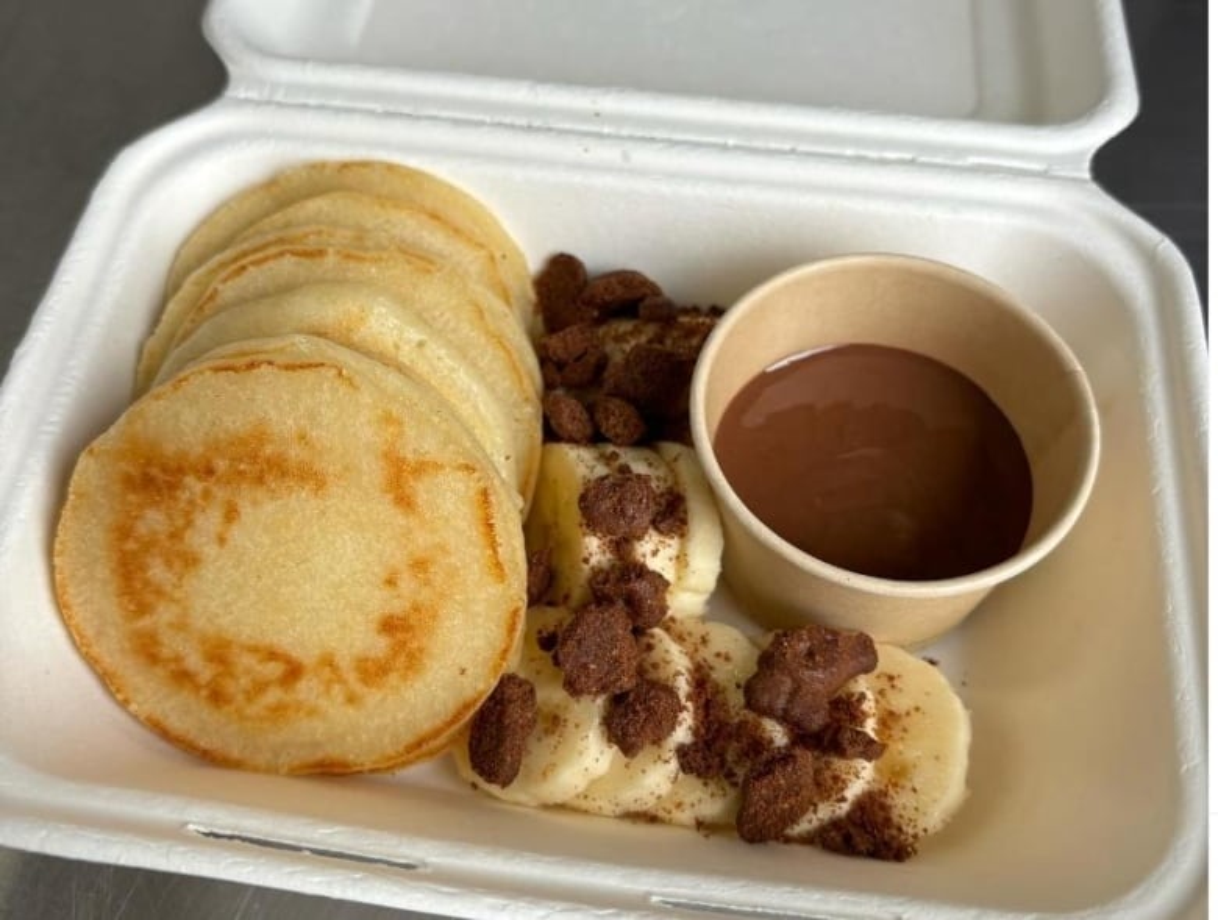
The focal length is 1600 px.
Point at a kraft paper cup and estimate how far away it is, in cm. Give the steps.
Pixel: (925, 330)
Edges: (744, 605), (1006, 295)
Apparent span = √((1006 - 744)² + (605 - 295)²) = 406 px
Real span ≈ 7.4 cm
Depth = focal length × real span / apparent span = 1600 × 7.4 / 406 = 29.2 cm
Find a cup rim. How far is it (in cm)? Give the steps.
Pixel: (862, 578)
Edges: (694, 372), (1090, 491)
Apparent span = √((1090 - 694)² + (491 - 372)²) = 413 px
Real span ≈ 7.1 cm
Depth = focal length × real span / apparent span = 1600 × 7.1 / 413 = 27.5 cm
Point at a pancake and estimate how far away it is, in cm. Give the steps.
Pixel: (294, 563)
Edges: (69, 497), (519, 628)
Apparent span = √((519 - 69)² + (628 - 497)²) = 469 px
Real span ≈ 8.0 cm
Depth = focal length × real span / apparent span = 1600 × 8.0 / 469 = 27.3 cm
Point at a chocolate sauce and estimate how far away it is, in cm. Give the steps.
Pixel: (878, 461)
Edges: (725, 414), (1031, 508)
Apparent span = √((1031 - 725)² + (508 - 414)²) = 320 px
Real span ≈ 5.9 cm
Depth = focal length × real span / apparent span = 1600 × 5.9 / 320 = 29.5 cm
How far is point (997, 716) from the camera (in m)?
0.29
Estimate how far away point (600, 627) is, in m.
0.28
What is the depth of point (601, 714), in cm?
27.6
